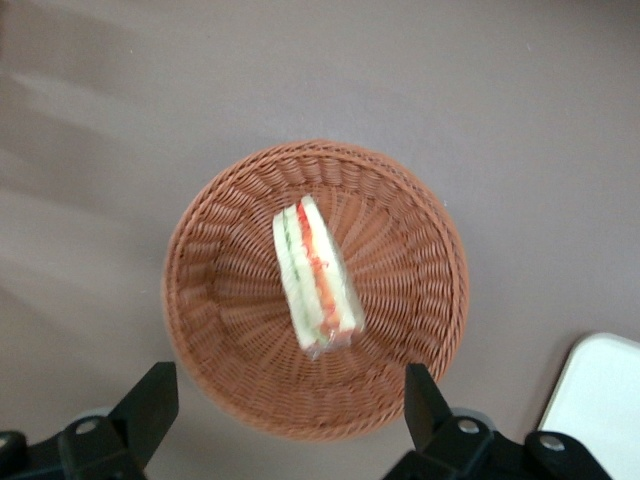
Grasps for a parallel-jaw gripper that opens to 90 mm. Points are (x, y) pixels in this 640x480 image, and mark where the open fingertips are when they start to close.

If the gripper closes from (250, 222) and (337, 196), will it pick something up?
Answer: No

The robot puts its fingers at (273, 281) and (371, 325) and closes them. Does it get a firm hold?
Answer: No

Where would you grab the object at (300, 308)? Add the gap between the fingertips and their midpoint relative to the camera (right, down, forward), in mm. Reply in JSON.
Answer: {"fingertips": [[281, 307], [355, 278]], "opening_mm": 66, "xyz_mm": [-4, 40, 322]}

